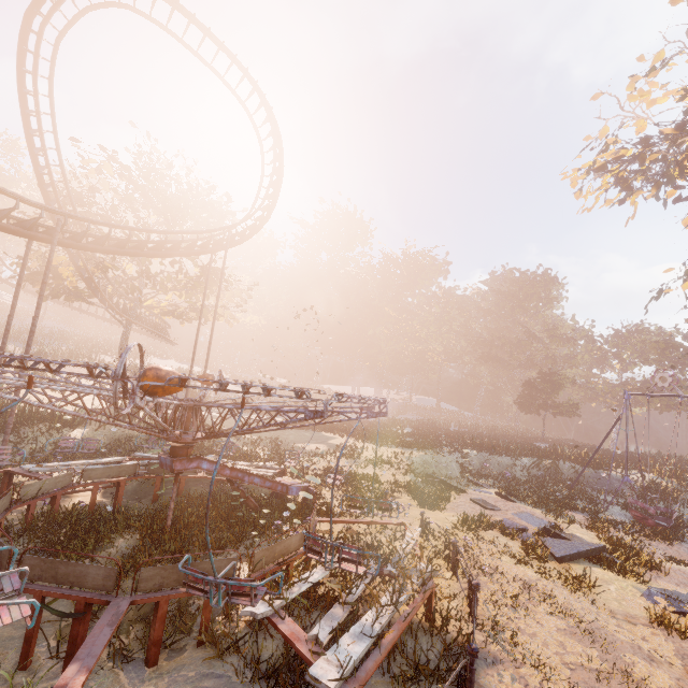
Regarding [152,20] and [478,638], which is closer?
[478,638]

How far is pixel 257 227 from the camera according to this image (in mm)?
21828

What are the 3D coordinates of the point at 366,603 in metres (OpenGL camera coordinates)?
(0.45, -5.27, -6.99)

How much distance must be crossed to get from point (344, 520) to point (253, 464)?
229 inches

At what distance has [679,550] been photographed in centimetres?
1376

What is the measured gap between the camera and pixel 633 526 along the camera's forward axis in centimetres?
1551

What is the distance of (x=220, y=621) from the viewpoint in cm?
567

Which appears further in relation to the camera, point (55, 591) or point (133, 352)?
point (133, 352)

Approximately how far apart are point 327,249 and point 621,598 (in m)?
70.7

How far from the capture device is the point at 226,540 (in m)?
8.13

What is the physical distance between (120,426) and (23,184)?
7527 cm

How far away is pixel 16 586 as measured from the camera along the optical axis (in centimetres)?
417

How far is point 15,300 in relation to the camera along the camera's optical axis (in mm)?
14047

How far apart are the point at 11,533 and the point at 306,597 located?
283 inches

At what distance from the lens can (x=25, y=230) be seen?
1322cm

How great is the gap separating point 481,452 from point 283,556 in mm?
23065

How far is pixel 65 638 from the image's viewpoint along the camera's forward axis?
5797 mm

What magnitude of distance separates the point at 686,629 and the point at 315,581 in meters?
8.39

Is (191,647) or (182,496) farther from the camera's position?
(182,496)

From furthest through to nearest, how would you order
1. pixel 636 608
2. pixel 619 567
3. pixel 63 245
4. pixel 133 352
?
pixel 133 352, pixel 63 245, pixel 619 567, pixel 636 608

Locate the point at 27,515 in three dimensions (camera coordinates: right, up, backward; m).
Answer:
(-7.47, -4.05, -8.12)

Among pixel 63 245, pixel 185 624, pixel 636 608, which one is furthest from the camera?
pixel 63 245

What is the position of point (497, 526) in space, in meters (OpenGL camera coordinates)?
(5.34, -6.35, -11.98)
